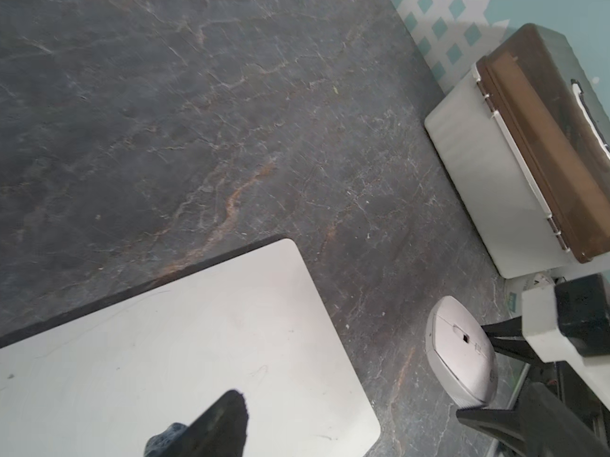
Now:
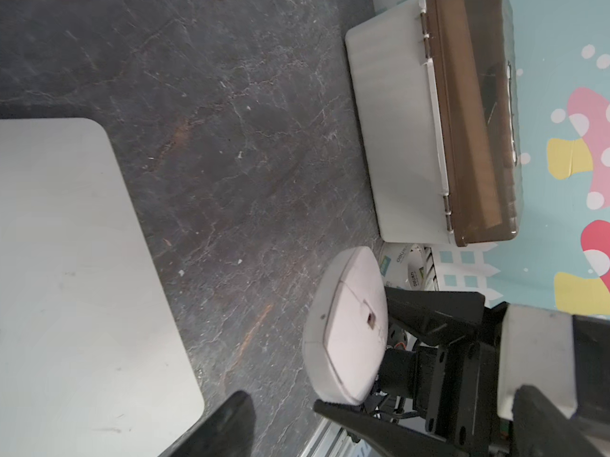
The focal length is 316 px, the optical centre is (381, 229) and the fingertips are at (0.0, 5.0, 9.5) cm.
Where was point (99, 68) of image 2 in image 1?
[286, 208]
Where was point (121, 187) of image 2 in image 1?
[307, 275]
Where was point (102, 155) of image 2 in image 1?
[295, 257]
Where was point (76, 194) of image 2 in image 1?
[287, 282]
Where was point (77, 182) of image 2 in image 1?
[287, 275]
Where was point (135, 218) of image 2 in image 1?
[317, 292]
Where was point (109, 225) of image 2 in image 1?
[305, 300]
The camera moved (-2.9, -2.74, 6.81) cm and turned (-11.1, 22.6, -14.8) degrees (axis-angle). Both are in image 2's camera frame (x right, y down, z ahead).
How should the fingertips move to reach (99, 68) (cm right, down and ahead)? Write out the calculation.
Same point in image 1: (286, 208)
Lens distortion: small
Without the rotation = (286, 208) rotated by (11.1, -22.6, 14.8) degrees = (136, 82)
Parallax in x = 136 - 99 = 37 px
Pixels from centre = 136 - 381 = -245 px
Depth = (focal length · move right - pixels from centre · move ahead) / parallax = (316 · (-2.9) - (-245) · 6.81) / 37 = (-916.4 - (-1668.45)) / 37 = 752.05 / 37 = 20.3 cm
Right of the camera ≈ -18.2 cm
Down from the camera ≈ -9.8 cm
Offset = (right, down, depth) - fingertips = (-18.2, -9.8, 20.3) - (0.0, 5.0, 9.5) = (-18.2, -14.8, 10.8) cm
Between the fingers? no
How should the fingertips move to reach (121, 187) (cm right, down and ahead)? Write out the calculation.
Same point in image 1: (307, 275)
Lens distortion: small, but non-square pixels can throw off triangulation
Depth by eye ≈ 20.7 cm
Right of the camera ≈ -17.1 cm
Down from the camera ≈ -2.6 cm
Offset = (right, down, depth) - fingertips = (-17.1, -2.6, 20.7) - (0.0, 5.0, 9.5) = (-17.1, -7.6, 11.2) cm
Between the fingers? no
